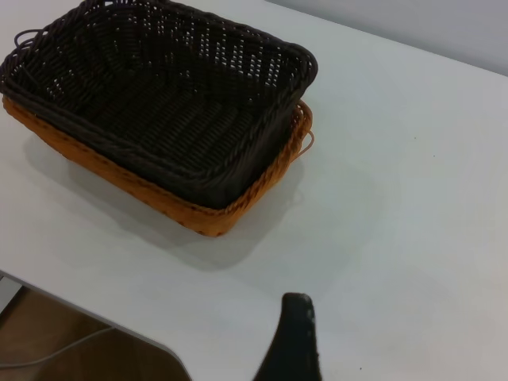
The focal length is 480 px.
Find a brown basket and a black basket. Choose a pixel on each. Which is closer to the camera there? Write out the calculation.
Brown basket: pixel (212, 222), depth ≈ 46.2 cm
Black basket: pixel (178, 91), depth ≈ 61.7 cm
Compare the depths: 46.2 < 61.7
Closer: brown basket
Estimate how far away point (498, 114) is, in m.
0.67
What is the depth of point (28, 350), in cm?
128.6
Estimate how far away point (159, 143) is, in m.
0.56
